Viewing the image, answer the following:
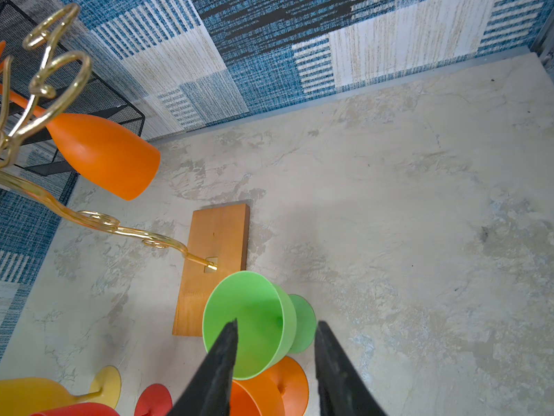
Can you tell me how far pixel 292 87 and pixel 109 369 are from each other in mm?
636

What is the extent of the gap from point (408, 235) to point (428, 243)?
2.7 centimetres

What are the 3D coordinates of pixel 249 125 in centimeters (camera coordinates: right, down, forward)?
(-6.5, -18.3, 55.1)

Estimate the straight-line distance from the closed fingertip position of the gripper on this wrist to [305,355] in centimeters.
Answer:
28.4

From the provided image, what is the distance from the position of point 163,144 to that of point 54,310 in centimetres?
44.4

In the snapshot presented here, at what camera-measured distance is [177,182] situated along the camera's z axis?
22.10 inches

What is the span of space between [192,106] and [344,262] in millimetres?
496

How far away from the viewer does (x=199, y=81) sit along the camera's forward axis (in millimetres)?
520

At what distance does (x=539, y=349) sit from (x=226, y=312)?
0.35 meters

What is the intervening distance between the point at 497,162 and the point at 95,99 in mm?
774

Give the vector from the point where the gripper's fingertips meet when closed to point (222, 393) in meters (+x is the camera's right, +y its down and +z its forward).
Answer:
(-0.015, 0.004, -0.023)

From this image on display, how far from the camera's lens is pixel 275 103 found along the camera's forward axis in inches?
22.04

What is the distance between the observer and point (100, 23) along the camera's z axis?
42.5 cm

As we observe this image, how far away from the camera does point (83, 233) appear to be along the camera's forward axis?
0.61 metres

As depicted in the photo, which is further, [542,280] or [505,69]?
[505,69]

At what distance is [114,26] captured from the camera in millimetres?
429

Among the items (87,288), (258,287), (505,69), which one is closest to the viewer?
(258,287)

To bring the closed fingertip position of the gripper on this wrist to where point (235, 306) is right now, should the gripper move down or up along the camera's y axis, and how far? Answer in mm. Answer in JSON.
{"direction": "down", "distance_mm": 53}

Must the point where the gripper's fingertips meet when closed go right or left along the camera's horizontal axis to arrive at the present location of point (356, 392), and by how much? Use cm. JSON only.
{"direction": "right", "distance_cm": 2.3}

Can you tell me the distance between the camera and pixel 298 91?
52.7 cm

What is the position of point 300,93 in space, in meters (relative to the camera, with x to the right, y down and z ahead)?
(0.053, -0.245, 0.534)

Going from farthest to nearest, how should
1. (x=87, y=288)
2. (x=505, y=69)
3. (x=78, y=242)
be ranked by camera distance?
(x=78, y=242)
(x=87, y=288)
(x=505, y=69)

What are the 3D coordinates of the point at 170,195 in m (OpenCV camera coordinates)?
(-0.252, -0.029, 0.552)

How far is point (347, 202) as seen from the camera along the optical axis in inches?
15.69

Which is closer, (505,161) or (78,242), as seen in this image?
(505,161)

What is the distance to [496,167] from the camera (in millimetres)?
343

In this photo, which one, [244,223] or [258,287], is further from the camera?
[244,223]
